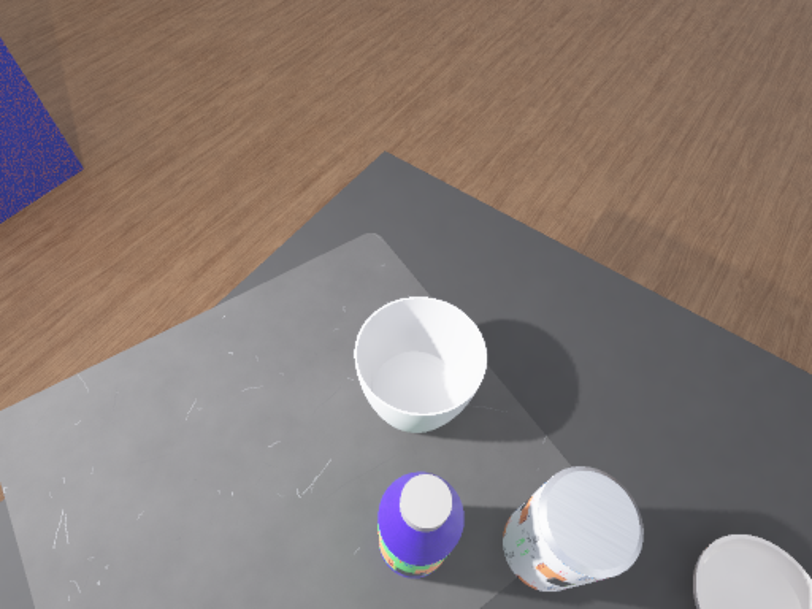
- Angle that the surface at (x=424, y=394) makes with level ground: 0°
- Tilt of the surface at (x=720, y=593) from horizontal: 0°
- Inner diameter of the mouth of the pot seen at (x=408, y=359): 4.2 in
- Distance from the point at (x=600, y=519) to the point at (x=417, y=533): 4.5 in
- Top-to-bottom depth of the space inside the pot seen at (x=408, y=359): 3.0 in
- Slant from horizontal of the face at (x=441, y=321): 83°
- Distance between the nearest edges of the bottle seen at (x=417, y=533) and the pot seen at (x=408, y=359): 1.9 in
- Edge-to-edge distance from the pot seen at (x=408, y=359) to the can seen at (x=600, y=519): 3.2 in
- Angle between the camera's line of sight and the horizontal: 58°
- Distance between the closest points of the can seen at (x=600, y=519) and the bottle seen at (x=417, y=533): 1.7 in
